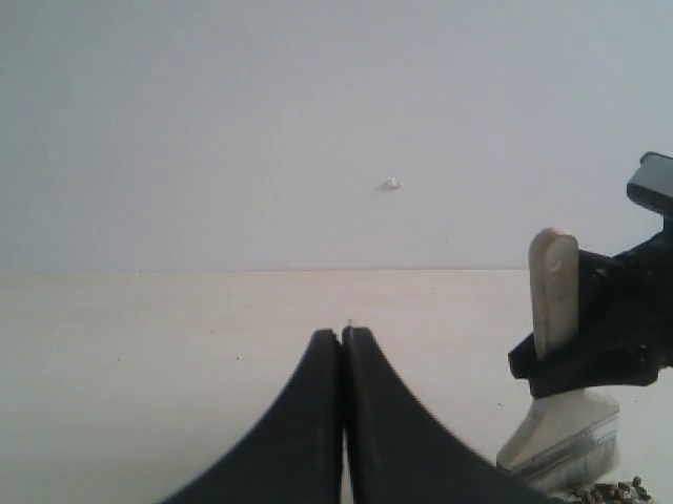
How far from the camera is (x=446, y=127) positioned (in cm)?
65.6

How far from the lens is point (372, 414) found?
81mm

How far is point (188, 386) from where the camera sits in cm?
47.1

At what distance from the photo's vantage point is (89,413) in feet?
1.427

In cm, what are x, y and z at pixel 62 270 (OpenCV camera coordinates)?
(-35.9, 5.5, 68.9)

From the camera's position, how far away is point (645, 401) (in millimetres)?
473

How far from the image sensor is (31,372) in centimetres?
48.5

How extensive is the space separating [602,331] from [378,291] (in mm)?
418

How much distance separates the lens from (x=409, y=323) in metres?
0.588

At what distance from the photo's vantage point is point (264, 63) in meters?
0.608

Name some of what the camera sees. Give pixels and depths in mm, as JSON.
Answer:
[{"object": "brush", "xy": [554, 306], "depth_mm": 249}]

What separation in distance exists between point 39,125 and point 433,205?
1.628 feet

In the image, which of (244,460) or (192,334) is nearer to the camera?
(244,460)

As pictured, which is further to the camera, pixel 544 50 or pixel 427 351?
pixel 544 50

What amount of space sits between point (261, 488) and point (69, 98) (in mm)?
648

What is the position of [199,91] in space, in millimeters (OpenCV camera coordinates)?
(-160, -162, 615)

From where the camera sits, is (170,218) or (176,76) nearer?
(176,76)

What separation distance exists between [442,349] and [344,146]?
0.903ft
